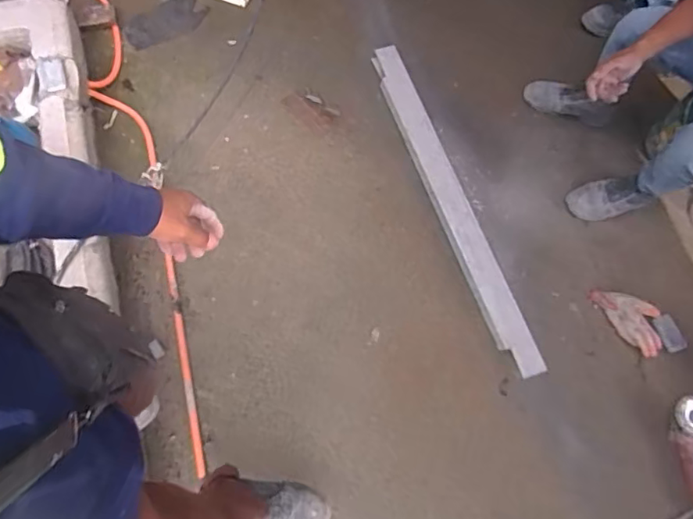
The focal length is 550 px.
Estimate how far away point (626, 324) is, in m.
1.591
